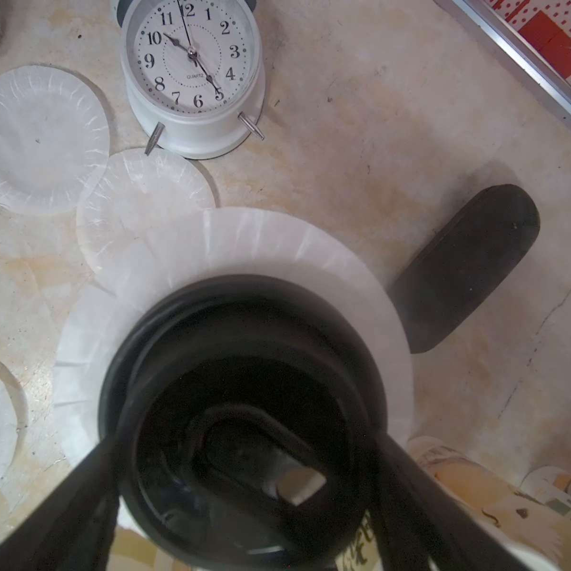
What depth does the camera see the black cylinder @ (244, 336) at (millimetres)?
Looks like 84 mm.
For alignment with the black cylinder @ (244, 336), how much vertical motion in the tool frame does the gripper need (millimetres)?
Move 38 mm up.
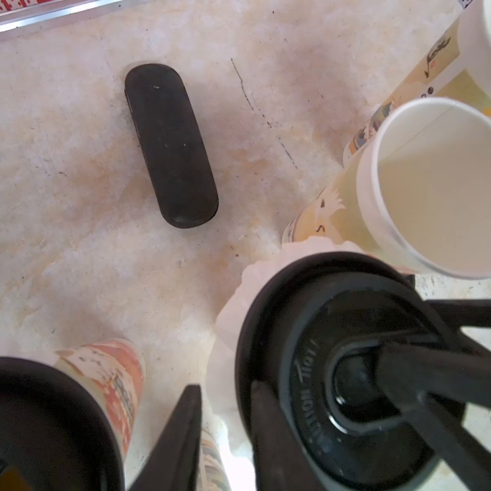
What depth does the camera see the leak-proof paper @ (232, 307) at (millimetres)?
Looks like 118 mm.
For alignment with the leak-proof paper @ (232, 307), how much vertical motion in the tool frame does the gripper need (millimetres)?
Move 11 mm up.
